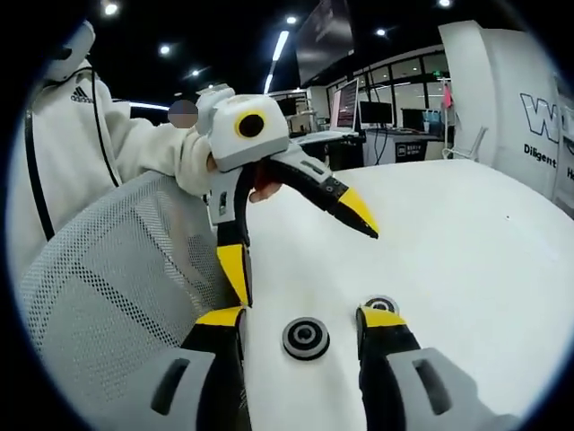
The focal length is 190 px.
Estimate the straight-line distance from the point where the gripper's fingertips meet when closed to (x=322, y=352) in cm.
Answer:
5.7

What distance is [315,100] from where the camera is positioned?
439.0 centimetres

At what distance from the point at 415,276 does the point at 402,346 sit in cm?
17.4

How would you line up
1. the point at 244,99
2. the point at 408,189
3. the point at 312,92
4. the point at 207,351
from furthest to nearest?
the point at 312,92, the point at 408,189, the point at 244,99, the point at 207,351

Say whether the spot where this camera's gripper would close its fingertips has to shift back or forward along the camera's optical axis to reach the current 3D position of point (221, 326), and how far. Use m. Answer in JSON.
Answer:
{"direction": "back", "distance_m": 0.042}

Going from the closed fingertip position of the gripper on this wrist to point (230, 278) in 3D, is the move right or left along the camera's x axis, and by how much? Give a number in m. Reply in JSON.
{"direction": "left", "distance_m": 0.051}

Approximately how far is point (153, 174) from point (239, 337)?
0.25 m

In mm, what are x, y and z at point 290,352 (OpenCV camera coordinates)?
(-5, 117, 141)

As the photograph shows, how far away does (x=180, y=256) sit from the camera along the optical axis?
211 mm

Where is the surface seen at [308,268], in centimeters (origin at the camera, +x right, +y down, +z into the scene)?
(1.7, 6.3, 24.7)

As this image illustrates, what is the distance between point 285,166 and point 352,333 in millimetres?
175

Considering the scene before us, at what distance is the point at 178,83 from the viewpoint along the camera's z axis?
2.82 m

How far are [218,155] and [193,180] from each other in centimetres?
10.9

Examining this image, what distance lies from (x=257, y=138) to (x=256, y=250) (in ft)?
0.62

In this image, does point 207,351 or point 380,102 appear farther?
point 380,102

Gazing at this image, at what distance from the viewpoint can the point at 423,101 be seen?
8.090 ft

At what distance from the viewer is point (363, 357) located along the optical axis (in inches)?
2.74

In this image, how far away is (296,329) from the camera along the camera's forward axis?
0.502ft

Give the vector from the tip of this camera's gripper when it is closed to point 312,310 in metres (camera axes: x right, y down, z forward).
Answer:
(0.014, 0.034, 0.064)

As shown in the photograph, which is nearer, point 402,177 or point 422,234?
point 422,234

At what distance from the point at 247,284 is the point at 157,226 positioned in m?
0.16

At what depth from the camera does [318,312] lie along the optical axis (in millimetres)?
185

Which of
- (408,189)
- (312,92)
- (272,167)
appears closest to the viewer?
(272,167)

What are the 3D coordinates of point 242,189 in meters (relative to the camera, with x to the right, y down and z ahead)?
(-0.053, -0.032, 0.184)

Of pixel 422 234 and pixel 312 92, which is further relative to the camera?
pixel 312 92

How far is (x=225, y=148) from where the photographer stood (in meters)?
0.15

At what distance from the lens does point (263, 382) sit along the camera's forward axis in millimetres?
122
